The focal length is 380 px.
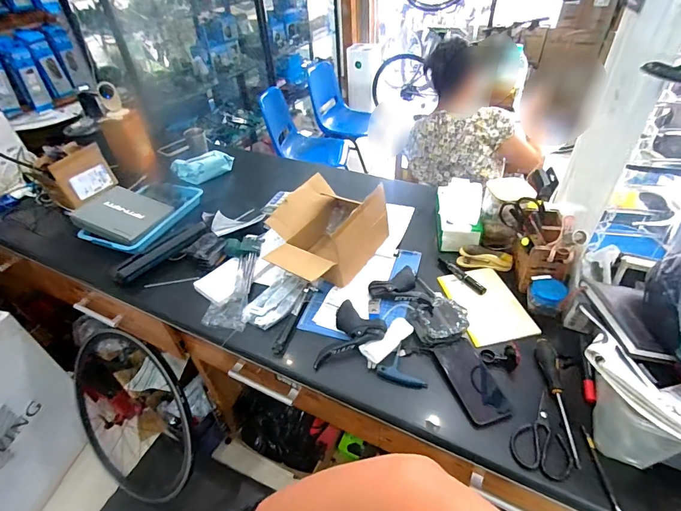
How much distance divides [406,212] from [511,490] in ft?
2.448

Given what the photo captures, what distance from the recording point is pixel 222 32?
245.5 cm

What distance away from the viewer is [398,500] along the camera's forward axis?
10.16 inches

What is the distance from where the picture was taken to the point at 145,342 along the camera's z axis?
1189 mm

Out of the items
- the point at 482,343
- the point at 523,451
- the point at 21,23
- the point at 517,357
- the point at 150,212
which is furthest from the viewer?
the point at 21,23

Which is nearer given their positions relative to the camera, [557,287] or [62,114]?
[557,287]

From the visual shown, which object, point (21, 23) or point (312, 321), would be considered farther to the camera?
point (21, 23)

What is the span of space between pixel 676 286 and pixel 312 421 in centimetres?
109.5

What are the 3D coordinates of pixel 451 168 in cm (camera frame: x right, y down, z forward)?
(44.8, -34.9, 151.4)

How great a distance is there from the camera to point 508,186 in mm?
935

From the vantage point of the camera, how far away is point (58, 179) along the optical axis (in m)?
1.224

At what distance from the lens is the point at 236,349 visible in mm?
827

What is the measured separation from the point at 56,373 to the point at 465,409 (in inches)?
57.94

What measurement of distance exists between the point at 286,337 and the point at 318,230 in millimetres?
336

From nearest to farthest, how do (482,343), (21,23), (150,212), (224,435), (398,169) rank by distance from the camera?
(482,343) < (150,212) < (224,435) < (21,23) < (398,169)

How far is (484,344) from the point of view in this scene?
0.769 m

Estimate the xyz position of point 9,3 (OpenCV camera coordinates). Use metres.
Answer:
(-1.383, -1.052, 1.572)

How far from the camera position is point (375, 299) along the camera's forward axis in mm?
870

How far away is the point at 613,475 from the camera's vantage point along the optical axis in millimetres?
630

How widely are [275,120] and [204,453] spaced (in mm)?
2070

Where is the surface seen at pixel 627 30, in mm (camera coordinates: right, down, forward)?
(531, -415, 694)

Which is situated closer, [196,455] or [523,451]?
[523,451]

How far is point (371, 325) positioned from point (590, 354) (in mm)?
378
